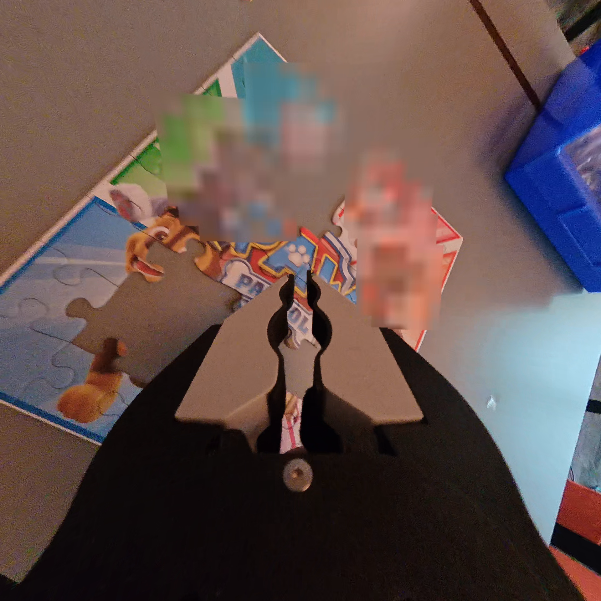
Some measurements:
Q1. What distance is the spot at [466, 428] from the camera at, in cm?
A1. 6.2

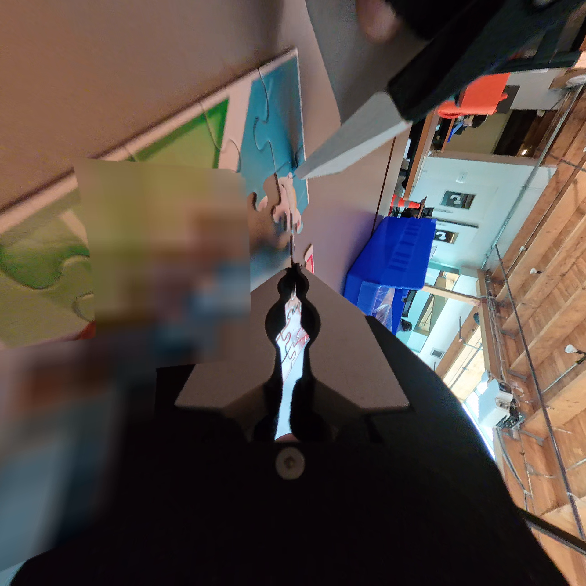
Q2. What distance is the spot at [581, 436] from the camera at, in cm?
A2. 313.4

